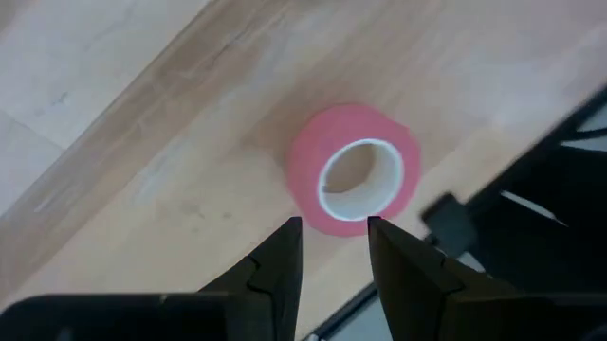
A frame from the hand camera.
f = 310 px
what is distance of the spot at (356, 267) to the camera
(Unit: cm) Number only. 20.1
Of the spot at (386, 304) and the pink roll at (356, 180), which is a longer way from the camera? pink roll at (356, 180)
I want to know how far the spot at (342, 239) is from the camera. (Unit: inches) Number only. 7.3
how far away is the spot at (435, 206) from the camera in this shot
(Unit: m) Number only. 0.195
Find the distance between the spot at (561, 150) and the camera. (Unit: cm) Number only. 20.8
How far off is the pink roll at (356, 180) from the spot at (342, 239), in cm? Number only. 4.3
